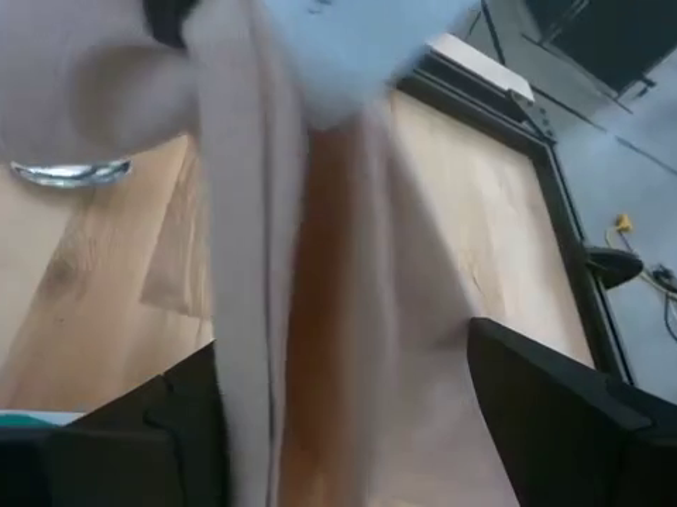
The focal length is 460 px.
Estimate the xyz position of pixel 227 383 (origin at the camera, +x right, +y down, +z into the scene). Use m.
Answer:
(-0.018, 0.021, 0.072)

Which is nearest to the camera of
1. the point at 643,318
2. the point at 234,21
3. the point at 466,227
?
the point at 234,21

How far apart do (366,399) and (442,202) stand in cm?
30.9

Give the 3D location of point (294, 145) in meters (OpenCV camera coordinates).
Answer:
(-0.007, -0.016, 0.068)

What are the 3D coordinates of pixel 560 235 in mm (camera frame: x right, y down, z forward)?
(220, -18, 460)

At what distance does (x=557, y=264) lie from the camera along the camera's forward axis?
439 mm

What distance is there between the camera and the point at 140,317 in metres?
0.220

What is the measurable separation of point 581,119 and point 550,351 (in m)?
3.615

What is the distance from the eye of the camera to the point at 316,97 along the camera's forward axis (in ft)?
0.226

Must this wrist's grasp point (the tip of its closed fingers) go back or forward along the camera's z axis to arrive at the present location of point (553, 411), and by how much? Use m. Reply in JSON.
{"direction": "back", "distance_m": 0.035}

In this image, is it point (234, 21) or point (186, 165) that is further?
point (186, 165)

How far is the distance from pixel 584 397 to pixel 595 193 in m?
3.031

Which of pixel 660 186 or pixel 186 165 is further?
pixel 660 186

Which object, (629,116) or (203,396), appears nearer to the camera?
(203,396)

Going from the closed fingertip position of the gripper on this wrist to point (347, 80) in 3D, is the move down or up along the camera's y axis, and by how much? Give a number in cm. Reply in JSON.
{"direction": "up", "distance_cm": 4.5}

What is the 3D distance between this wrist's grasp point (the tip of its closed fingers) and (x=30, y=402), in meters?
0.156

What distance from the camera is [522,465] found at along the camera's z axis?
3.29 inches

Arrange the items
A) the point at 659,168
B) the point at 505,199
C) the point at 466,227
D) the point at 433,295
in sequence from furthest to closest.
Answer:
the point at 659,168 > the point at 505,199 > the point at 466,227 > the point at 433,295

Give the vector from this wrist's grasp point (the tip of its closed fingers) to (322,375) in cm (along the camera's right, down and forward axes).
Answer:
(-1.1, 0.9, -0.1)

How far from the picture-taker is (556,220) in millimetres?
471

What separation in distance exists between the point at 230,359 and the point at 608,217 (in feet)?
9.824

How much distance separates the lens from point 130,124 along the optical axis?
8.6cm

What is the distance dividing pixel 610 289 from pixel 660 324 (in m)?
2.313

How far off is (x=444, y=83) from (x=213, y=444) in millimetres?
478

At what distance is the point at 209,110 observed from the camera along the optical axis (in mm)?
65

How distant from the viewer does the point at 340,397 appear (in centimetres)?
10.9

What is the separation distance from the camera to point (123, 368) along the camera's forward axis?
0.205 metres
